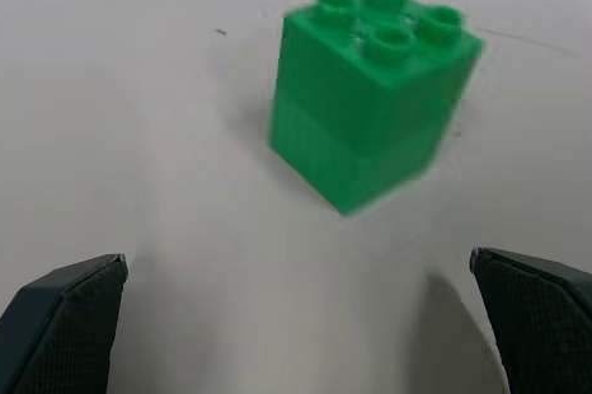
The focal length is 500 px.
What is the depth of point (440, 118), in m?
0.115
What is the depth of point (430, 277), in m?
0.111
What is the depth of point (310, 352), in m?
0.097
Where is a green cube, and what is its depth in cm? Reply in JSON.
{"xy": [375, 66], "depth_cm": 9.7}
